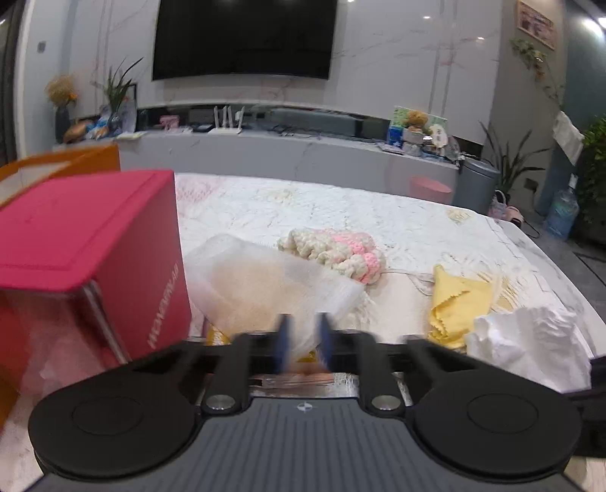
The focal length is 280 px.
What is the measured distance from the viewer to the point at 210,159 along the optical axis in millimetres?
1591

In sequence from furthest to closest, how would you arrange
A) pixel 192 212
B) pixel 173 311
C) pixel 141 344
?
pixel 192 212, pixel 173 311, pixel 141 344

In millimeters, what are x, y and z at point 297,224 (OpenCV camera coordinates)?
(-8, -37, 380)

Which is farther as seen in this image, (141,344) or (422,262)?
(422,262)

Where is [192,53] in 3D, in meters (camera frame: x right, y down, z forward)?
(-0.706, -1.256, 1.366)

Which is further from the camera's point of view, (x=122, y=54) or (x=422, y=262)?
(x=122, y=54)

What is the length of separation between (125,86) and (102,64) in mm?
449

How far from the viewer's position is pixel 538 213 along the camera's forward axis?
6.009ft

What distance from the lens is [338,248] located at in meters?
0.254

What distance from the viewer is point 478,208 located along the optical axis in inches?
54.97

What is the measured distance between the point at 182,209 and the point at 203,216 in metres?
0.041

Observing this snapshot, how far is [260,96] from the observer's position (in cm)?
161.5

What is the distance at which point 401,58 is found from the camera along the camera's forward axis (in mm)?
1406

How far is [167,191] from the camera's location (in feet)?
0.508

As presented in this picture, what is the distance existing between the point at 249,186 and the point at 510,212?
1.397m

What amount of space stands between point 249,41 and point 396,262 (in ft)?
5.516

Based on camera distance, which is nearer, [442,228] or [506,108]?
[442,228]

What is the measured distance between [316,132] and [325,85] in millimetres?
322

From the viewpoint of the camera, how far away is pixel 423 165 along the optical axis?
151.4 cm

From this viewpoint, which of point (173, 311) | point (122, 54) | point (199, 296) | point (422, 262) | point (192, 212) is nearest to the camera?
point (173, 311)

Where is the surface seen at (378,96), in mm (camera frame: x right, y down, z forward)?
(476, -990, 1559)

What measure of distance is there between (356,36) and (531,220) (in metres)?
1.983

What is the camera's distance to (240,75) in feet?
5.034
